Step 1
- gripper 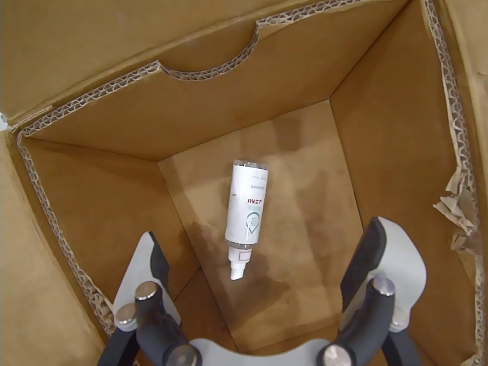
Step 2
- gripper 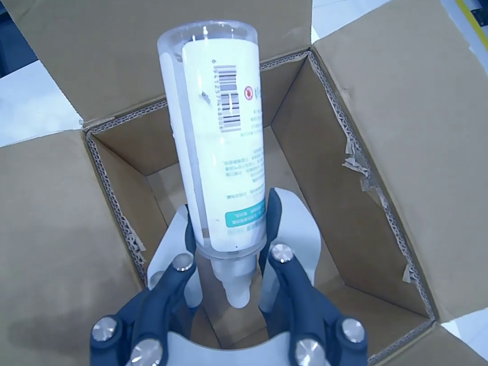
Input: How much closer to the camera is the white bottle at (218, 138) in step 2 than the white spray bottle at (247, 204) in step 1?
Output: 13.5cm
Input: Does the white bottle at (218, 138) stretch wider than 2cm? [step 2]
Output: yes
